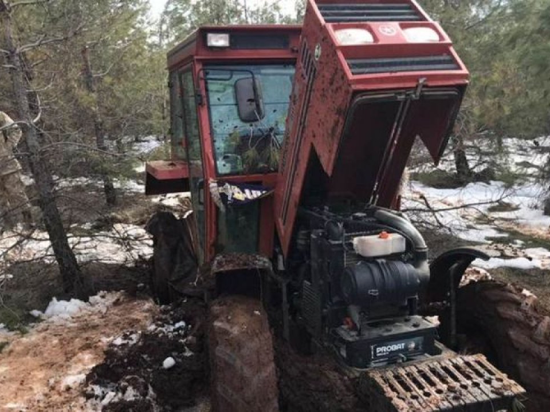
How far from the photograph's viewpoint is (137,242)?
7.60m

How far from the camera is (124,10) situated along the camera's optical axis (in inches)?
303

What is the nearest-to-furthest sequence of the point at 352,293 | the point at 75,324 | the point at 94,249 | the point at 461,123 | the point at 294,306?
the point at 352,293
the point at 294,306
the point at 75,324
the point at 94,249
the point at 461,123

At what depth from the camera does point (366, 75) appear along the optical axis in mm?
3085

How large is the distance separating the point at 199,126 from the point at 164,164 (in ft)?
4.96

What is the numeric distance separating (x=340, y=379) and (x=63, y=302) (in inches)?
146

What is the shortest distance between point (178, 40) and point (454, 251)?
18.1 m

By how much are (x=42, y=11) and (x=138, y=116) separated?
245 centimetres

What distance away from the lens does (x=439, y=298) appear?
427cm

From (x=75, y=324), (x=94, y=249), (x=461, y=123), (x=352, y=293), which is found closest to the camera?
(x=352, y=293)

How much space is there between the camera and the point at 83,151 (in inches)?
253

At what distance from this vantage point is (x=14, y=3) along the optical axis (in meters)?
6.05

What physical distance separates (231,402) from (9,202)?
527 cm

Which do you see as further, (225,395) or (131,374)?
(131,374)

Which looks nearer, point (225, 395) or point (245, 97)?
point (225, 395)

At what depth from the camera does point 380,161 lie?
3754 millimetres

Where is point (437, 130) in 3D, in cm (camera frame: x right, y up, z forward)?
(101, 47, 351)

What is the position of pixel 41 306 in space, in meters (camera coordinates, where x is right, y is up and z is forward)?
(-2.55, -1.10, 6.25)

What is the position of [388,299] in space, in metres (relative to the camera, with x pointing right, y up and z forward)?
(0.67, -0.56, 3.38)

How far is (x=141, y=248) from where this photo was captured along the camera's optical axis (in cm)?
795

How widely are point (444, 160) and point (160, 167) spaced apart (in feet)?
22.9

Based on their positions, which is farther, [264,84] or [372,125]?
[264,84]

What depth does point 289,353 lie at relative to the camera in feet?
13.4
